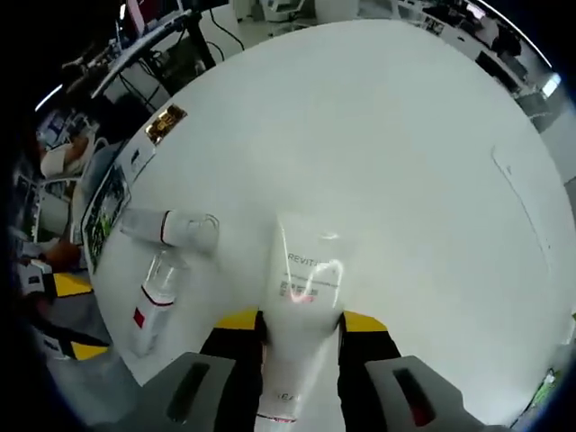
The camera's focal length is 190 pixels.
Input: For this image, determine the depth of point <328, 140>.
Output: Approx. 166 millimetres
Input: How far is point <202, 244> from point <375, 328>?
Output: Approx. 134 millimetres
Input: Next: depth of point <387, 301> minus depth of point <375, 328>.
Output: Approx. 48 millimetres
Input: How far apart are point <154, 177> and point <328, 140> in real space, point to point?
Output: Approx. 205 millimetres
Input: Can you tell if point <154, 177> is more than 80 millimetres away from the camera? (Y/N)
Output: Y
Input: Where along the depth axis is point <192, 324>, counting from the camera?
Output: Approx. 134 millimetres
Input: Check which of point <267, 175> and point <202, 244> is farther from the camera.
Output: Point <267, 175>
Input: Find the real distance, not the image one, between point <387, 301> and point <267, 175>.
Output: Approx. 146 millimetres
